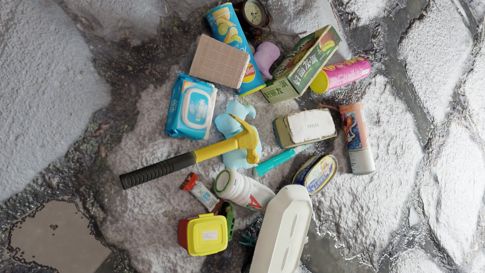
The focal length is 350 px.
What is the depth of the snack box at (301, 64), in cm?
91.4
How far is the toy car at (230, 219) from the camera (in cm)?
78.6
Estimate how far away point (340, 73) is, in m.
0.993
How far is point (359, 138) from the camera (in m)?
1.006
